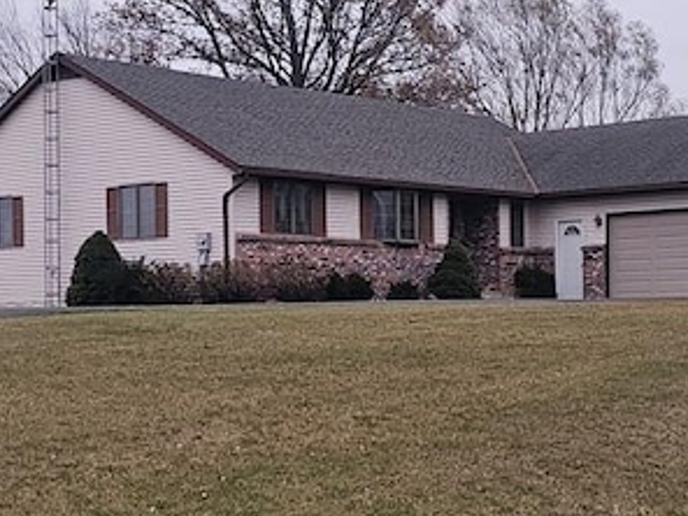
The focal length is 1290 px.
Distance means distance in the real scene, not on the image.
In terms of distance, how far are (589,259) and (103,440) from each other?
896 inches

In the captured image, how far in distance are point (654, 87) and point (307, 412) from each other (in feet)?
151

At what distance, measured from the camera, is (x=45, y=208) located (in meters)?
27.9

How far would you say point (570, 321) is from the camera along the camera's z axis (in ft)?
45.8

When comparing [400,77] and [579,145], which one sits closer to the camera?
[579,145]

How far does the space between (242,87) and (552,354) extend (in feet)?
64.2

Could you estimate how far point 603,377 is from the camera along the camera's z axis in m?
10.3

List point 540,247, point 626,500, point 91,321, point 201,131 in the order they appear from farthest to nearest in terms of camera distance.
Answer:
point 540,247, point 201,131, point 91,321, point 626,500

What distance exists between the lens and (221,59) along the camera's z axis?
43.0 metres

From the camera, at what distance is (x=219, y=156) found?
25.1 metres

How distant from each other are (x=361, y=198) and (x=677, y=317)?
1340 centimetres

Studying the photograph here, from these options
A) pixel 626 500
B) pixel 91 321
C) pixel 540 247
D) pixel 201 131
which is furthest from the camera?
pixel 540 247

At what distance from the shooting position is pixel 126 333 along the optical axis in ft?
42.3

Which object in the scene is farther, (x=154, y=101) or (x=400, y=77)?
(x=400, y=77)

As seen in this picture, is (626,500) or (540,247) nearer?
(626,500)

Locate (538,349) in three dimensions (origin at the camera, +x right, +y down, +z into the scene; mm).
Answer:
(1768, 835, 11654)

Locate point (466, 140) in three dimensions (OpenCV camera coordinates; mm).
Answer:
(3049, -2922, 32257)

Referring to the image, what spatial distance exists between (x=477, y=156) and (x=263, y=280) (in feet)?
29.0

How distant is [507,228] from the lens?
100 feet

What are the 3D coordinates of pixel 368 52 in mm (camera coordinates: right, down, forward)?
(839, -6781, 43243)

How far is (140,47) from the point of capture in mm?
43215

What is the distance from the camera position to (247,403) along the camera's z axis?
9.41 metres

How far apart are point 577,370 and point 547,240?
2066 cm
